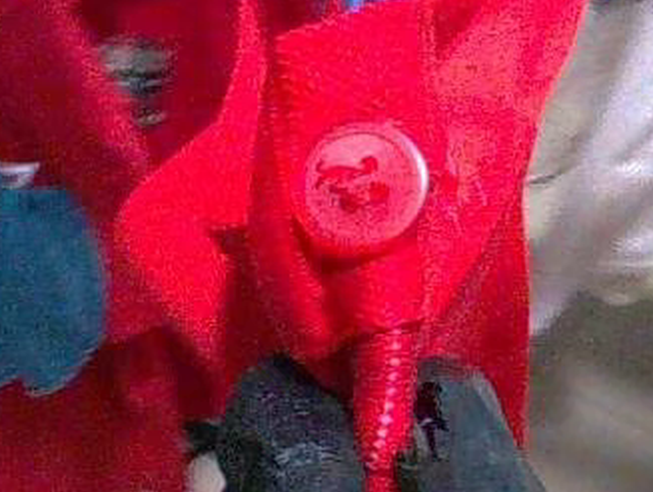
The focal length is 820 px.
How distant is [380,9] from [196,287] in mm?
41

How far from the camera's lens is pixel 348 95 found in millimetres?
77

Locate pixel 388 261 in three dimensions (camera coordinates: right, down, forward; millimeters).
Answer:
(5, 2, 74)

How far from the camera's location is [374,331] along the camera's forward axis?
0.072 metres

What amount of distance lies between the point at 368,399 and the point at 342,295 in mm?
10

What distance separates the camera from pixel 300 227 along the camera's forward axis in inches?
2.97

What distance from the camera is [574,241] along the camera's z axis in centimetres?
68.2

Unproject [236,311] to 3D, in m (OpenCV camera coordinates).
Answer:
(-0.011, 0.008, 0.097)

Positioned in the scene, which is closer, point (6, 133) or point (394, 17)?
point (394, 17)

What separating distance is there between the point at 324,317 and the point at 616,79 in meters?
0.611

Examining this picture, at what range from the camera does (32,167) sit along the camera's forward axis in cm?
60.0

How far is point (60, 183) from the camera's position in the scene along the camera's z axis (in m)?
0.607

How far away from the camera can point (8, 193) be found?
21.78 inches

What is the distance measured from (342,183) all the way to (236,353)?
0.102 ft

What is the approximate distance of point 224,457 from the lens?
6.9cm

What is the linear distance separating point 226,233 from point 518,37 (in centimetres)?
4.8

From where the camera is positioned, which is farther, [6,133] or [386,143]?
[6,133]

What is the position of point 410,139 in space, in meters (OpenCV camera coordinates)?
(0.008, -0.010, 0.076)

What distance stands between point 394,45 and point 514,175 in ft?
0.095

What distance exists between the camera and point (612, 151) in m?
0.639
